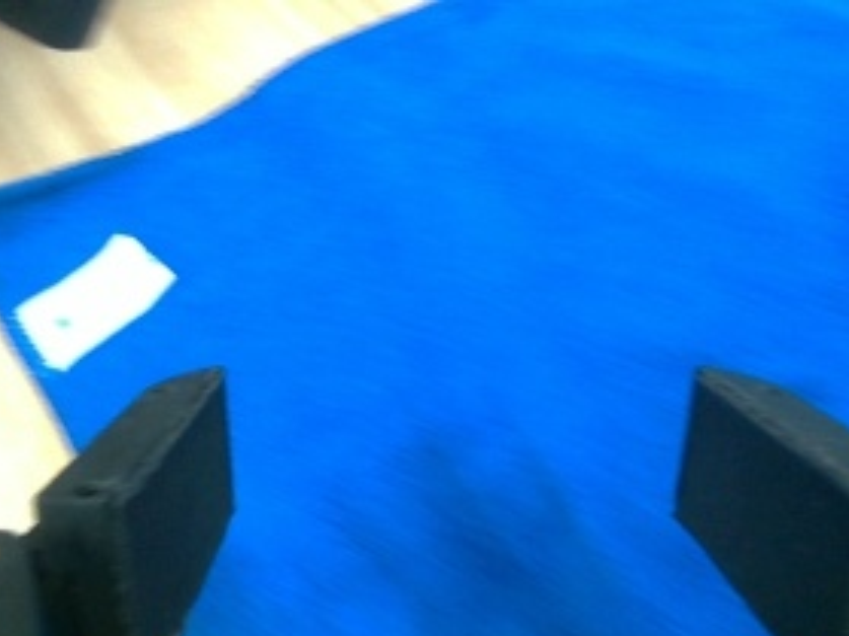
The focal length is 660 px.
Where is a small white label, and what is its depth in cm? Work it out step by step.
Pixel: (108, 293)
Opposite edges: (35, 344), (151, 256)
Apparent size = sqrt((151 - 35)^2 + (344 - 256)^2) = 146 px
True size: about 3.7 cm
Distance from the camera = focal length * true size / apparent size = 660 * 3.7 / 146 = 16.7 cm
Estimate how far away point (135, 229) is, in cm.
18.2
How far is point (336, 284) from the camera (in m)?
0.170
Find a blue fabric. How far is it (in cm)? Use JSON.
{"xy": [555, 199], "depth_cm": 18.2}
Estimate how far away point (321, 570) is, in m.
0.138
